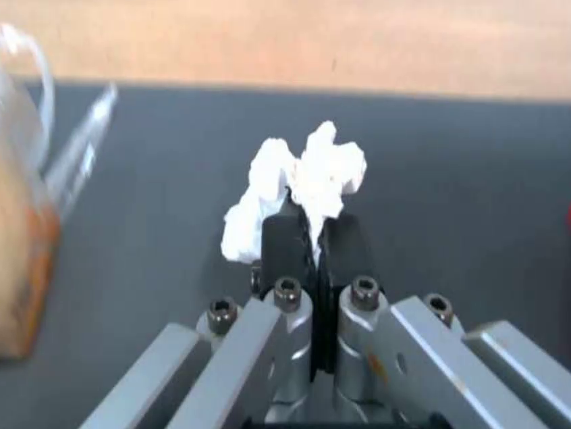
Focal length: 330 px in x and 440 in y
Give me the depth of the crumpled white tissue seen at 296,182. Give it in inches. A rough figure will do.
Around 5 inches.

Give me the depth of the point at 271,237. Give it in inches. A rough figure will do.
Around 4 inches.

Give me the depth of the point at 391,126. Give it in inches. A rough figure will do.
Around 8 inches.

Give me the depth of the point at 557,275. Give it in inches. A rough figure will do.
Around 6 inches.

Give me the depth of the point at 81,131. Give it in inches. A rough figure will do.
Around 7 inches.

